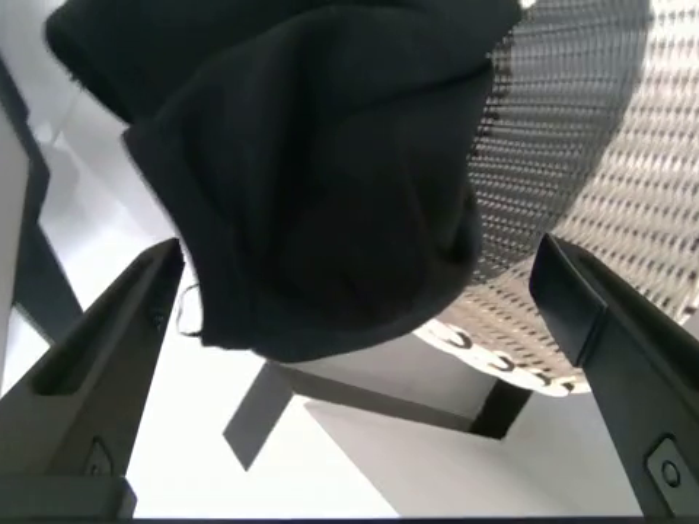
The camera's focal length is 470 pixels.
The 3D distance between the spot at pixel (565, 194) and the spot at pixel (686, 303) comes to 17.0 centimetres.
From the lens, the spot at pixel (565, 194) is about 50.8 centimetres away.
Measured from the camera, the farther of the spot at pixel (532, 402) and the spot at pixel (567, 182) is the spot at pixel (532, 402).
The spot at pixel (398, 430) and the spot at pixel (631, 96) sit about 60.8 centimetres from each other.
Of the spot at pixel (686, 303) and the spot at pixel (398, 430), the one sitting further away is the spot at pixel (398, 430).
The spot at pixel (605, 466) has a depth from the camera of 107.3 centimetres.
The camera is separated from the spot at pixel (631, 96) by 52.8 centimetres.
